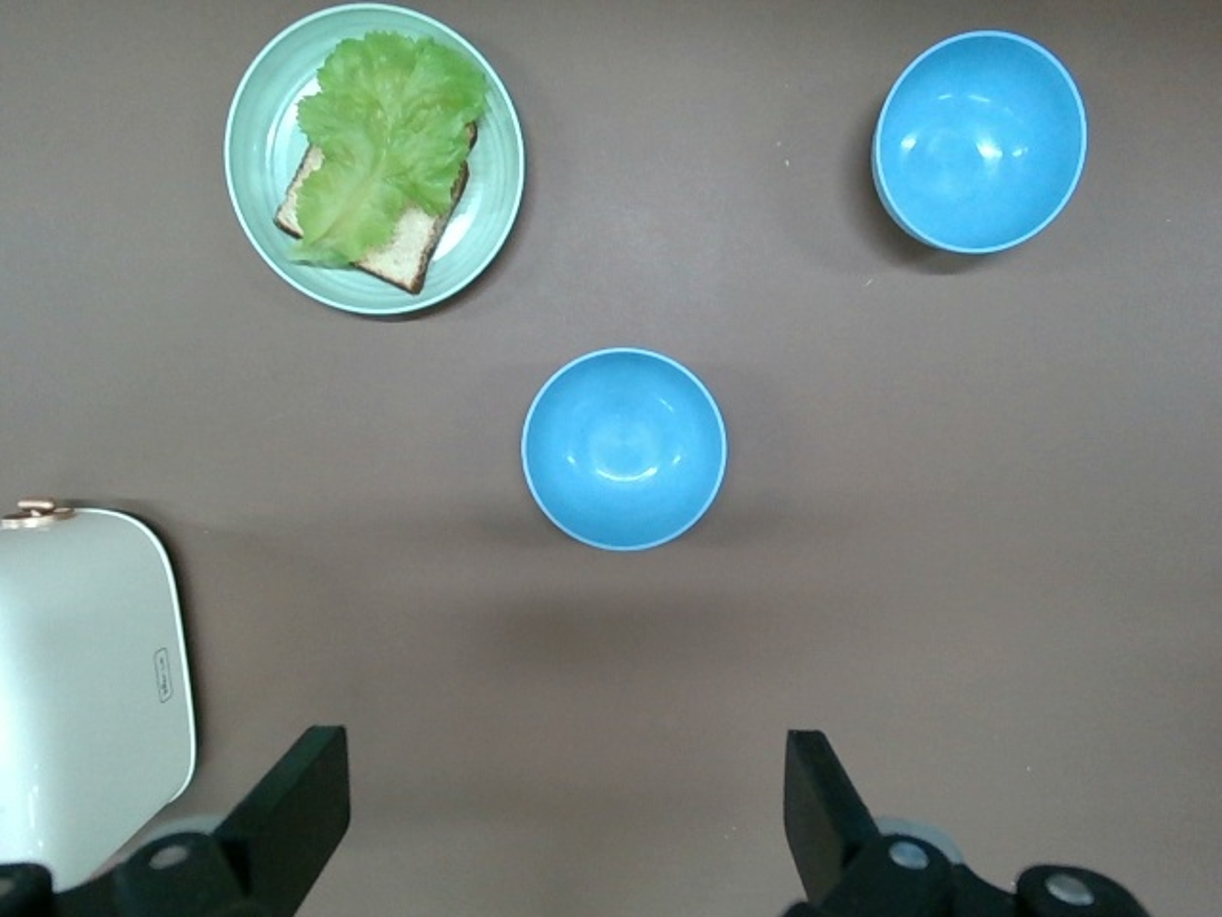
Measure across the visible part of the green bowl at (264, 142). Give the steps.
Actual span ≈ 20.4 cm
Edge pixels: (226, 159), (524, 159)
Span in the image = 524 - 226 = 298 px
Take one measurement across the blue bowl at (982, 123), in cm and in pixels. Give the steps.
Actual span ≈ 13.1 cm
Edge pixels: (875, 142), (1085, 142)
Span in the image = 1085 - 875 = 210 px
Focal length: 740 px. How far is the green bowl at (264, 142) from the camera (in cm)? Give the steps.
Depth = focal length * actual span / span in the image = 740 * 20.4 / 298 = 50.7 cm
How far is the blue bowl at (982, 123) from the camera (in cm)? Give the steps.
Depth = focal length * actual span / span in the image = 740 * 13.1 / 210 = 46.2 cm
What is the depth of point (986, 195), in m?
0.51
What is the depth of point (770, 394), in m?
0.54
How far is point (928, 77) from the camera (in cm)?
49.3
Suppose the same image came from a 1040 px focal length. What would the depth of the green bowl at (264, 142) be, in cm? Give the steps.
Depth = focal length * actual span / span in the image = 1040 * 20.4 / 298 = 71.2 cm
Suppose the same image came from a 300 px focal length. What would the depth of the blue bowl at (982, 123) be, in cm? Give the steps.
Depth = focal length * actual span / span in the image = 300 * 13.1 / 210 = 18.7 cm
